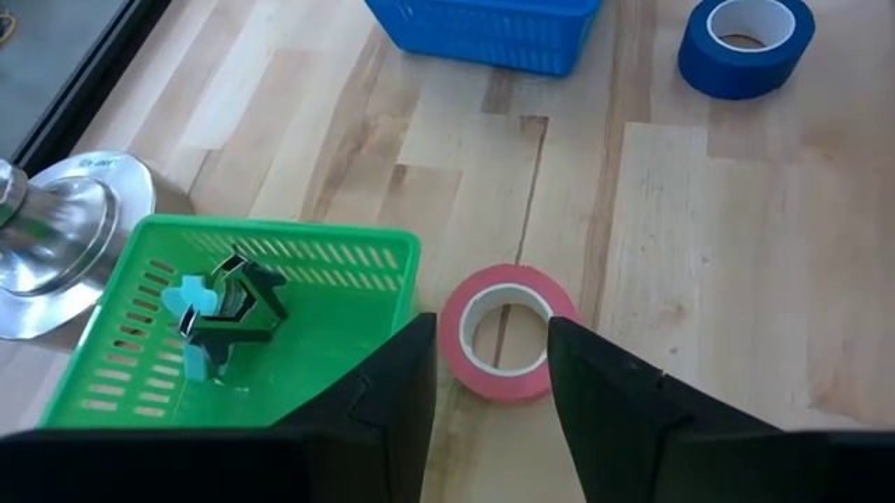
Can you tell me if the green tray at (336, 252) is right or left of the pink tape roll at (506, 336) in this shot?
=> left
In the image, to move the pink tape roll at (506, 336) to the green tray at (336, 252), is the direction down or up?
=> up
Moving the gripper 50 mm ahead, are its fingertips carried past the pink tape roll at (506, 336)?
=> no
